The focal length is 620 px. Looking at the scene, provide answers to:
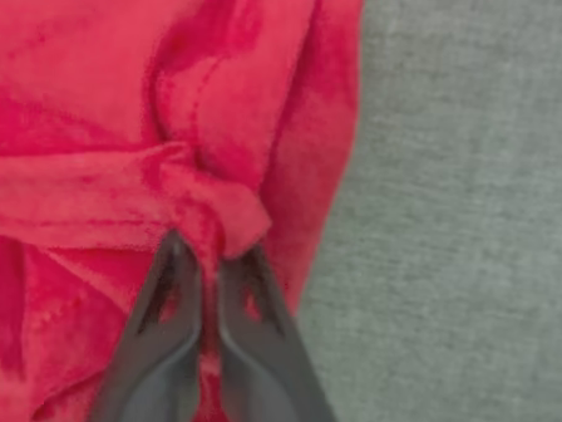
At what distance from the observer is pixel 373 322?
12.4 centimetres

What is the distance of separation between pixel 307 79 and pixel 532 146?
0.144 ft

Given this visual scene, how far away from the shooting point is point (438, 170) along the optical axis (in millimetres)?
119

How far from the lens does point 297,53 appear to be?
0.106 m

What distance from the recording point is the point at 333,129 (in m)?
0.112

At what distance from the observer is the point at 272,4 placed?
104 millimetres

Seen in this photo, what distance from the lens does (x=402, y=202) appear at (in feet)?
0.394

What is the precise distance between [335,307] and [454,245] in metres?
0.025

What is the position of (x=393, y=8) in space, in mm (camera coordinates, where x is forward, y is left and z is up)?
(114, -20, 37)

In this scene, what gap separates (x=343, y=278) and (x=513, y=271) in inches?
1.26

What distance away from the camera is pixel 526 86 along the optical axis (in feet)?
0.386

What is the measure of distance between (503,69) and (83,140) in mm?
77

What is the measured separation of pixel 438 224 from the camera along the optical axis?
0.397ft

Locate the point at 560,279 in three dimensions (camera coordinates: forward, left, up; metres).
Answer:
(0.124, -0.052, -0.013)

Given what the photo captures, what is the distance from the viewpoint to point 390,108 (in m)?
0.117

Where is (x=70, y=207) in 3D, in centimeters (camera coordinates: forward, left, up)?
(10.6, 3.7, 0.1)

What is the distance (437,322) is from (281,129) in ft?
0.160

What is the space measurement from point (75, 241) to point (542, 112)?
0.291ft
